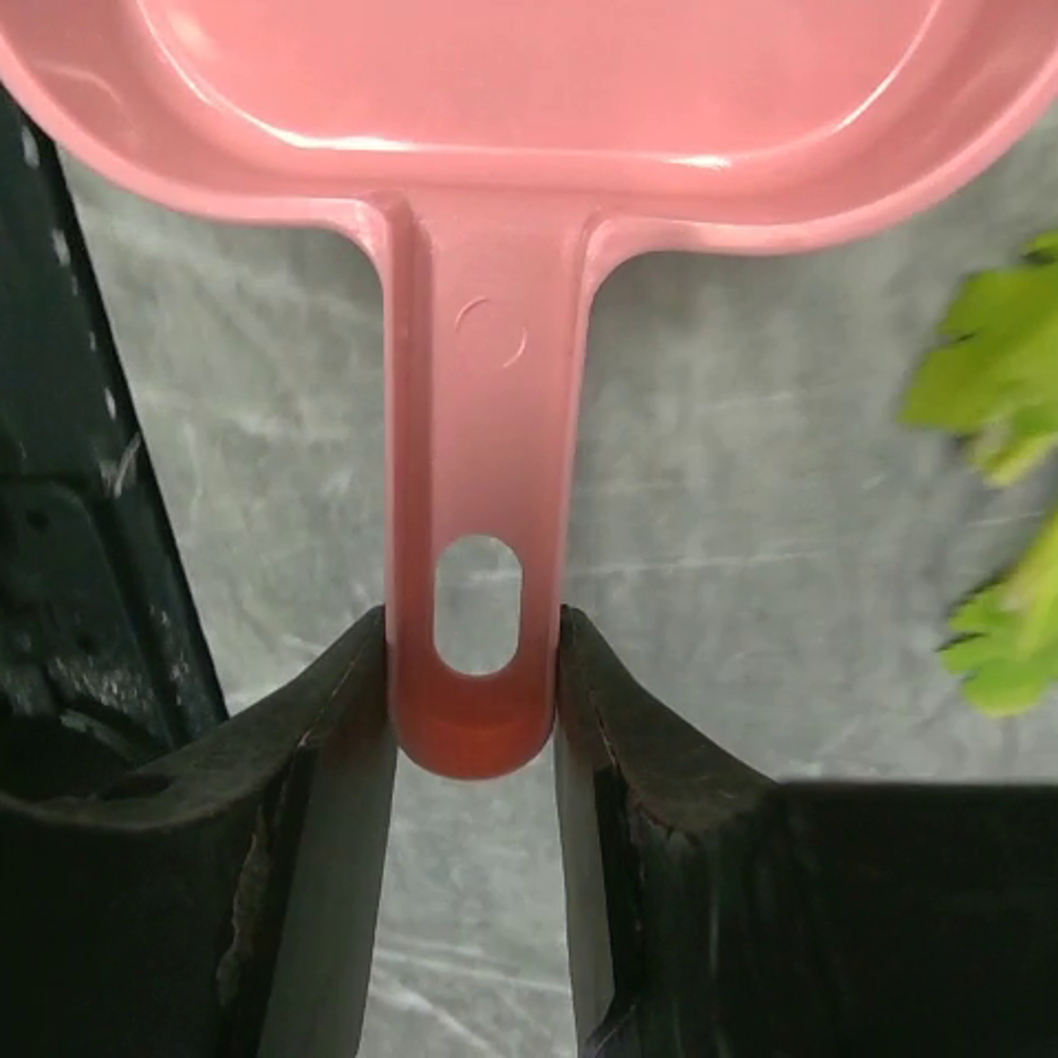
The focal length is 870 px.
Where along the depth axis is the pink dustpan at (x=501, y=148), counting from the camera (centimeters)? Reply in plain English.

The pink dustpan at (x=501, y=148) sits 13.2 cm from the camera.

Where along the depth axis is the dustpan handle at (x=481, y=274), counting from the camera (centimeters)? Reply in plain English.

The dustpan handle at (x=481, y=274) sits 11.2 cm from the camera.

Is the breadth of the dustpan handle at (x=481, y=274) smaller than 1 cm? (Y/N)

N

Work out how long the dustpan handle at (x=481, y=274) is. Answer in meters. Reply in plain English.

End to end, the dustpan handle at (x=481, y=274) spans about 0.087 m.

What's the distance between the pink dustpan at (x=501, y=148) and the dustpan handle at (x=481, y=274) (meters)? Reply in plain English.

The estimated distance from the dustpan handle at (x=481, y=274) to the pink dustpan at (x=501, y=148) is 0.032 m.

